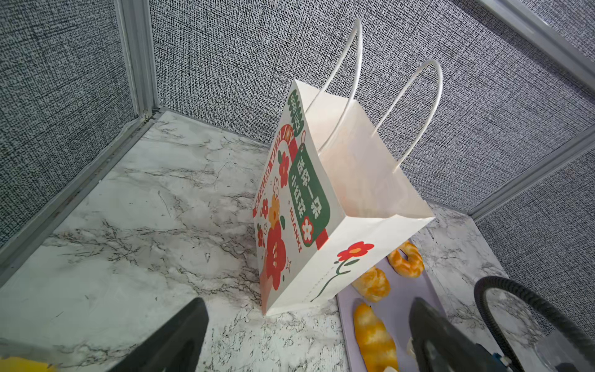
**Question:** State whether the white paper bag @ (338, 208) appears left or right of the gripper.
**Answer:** right

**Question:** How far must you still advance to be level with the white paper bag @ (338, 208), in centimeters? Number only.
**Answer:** 7.9

